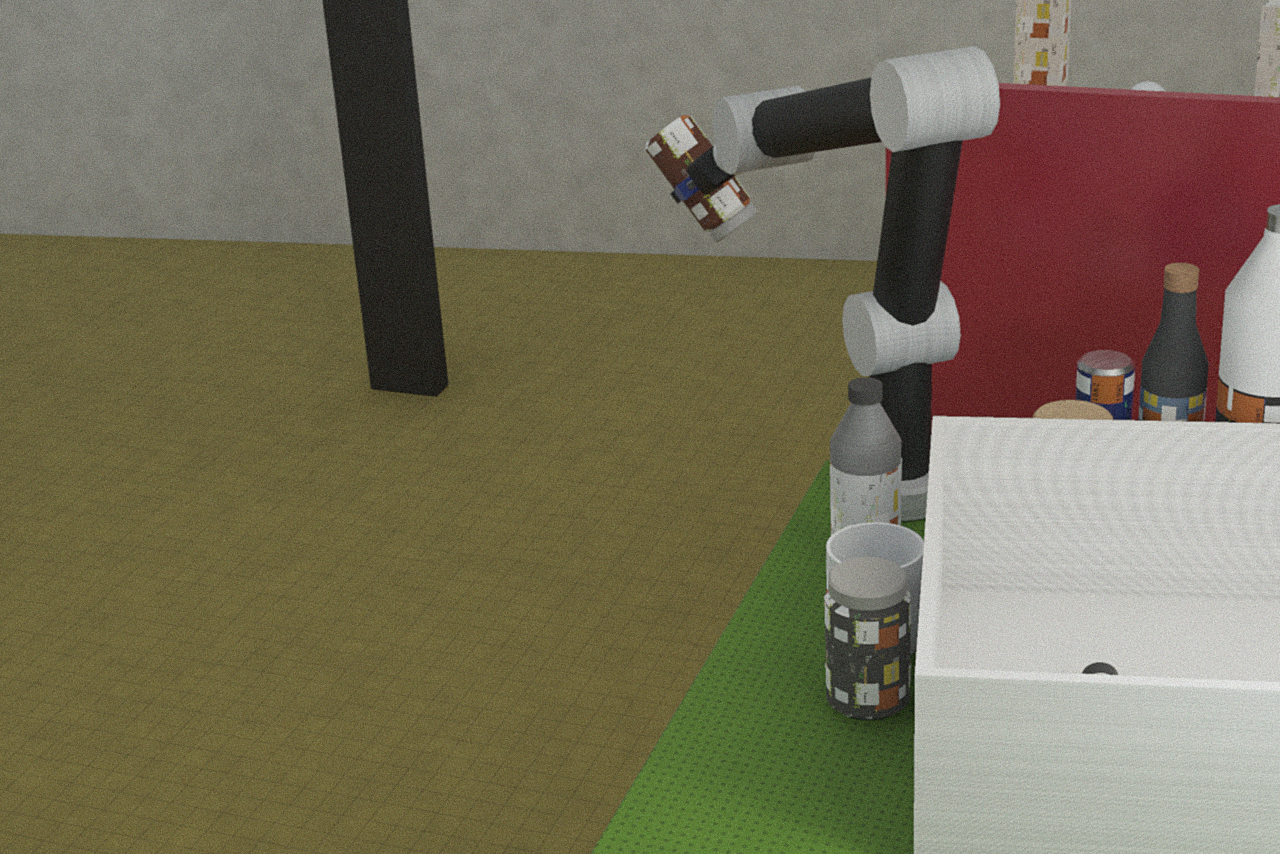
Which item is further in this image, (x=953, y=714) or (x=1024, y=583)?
(x=1024, y=583)

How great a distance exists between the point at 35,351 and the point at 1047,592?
128.91 inches

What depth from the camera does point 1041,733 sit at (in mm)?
1393

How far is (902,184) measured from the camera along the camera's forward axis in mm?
1755

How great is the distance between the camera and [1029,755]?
1.402 metres

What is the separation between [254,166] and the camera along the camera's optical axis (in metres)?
5.017

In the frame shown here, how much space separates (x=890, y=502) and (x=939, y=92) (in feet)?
1.193

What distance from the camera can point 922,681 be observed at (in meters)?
1.389

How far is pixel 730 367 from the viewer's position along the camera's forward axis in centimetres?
428.1

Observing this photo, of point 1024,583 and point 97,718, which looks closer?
point 1024,583

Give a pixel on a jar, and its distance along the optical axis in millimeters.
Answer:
[867,638], 1594 millimeters

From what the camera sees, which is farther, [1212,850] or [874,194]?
[874,194]

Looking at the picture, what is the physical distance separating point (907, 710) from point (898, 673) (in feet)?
0.148

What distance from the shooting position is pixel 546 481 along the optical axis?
152.11 inches

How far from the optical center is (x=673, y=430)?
4.029m

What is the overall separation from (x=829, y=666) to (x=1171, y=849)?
32.2cm

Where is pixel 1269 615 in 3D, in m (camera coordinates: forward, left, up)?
(1.738, -0.539, -0.161)

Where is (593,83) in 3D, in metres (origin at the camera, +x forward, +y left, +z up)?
(4.727, 0.108, 0.800)
